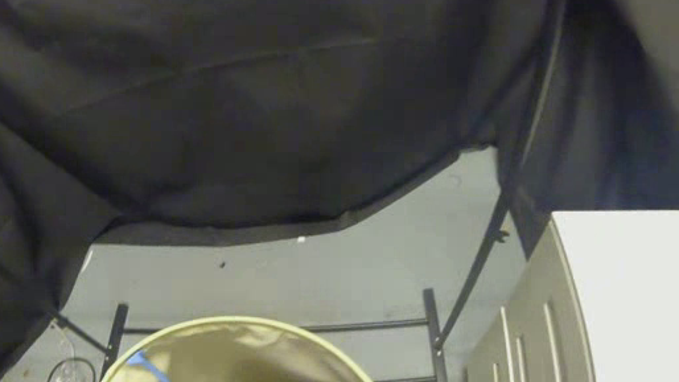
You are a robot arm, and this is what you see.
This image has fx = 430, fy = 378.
**Tell me the distance from the viewpoint to point (507,320).**
Point (507,320) has a depth from the camera of 61 centimeters.

**Can you tell me whether point (501,177) or point (386,95) is closer to the camera?**
In this photo, of point (501,177) and point (386,95), the one closer to the camera is point (386,95).

**What depth would a depth sensor at the camera report for point (383,105)?**
The distance from the camera to point (383,105) comes out to 106 centimeters.

**how far away is point (507,320) from point (36,192)**
distance from point (36,192) to point (507,320) is roughly 117 centimeters

**I want to know how far point (123,270) is from the camera.**
Measured from the camera, point (123,270) is 105 centimeters away.

